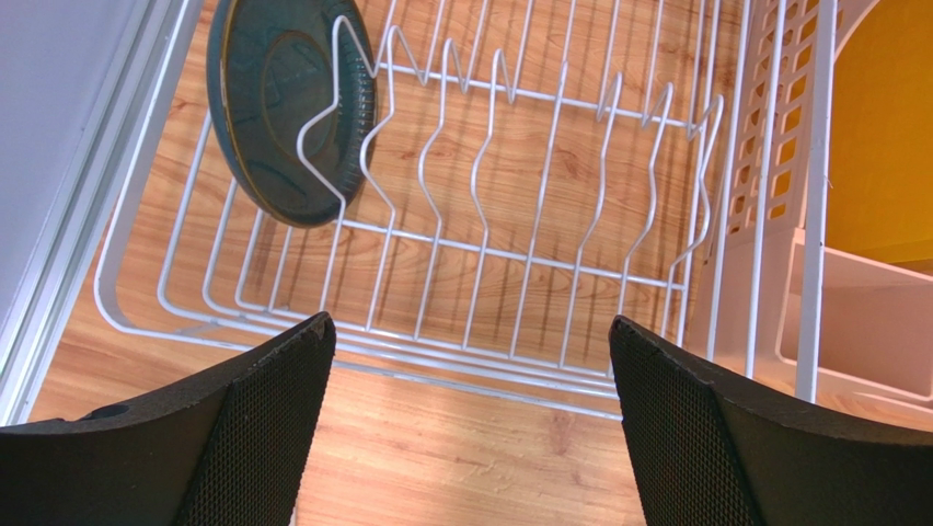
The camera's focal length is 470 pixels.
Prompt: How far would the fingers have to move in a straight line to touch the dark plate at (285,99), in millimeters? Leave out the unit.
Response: 183

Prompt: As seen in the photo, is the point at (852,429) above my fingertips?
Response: no

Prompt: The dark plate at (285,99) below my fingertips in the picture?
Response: no

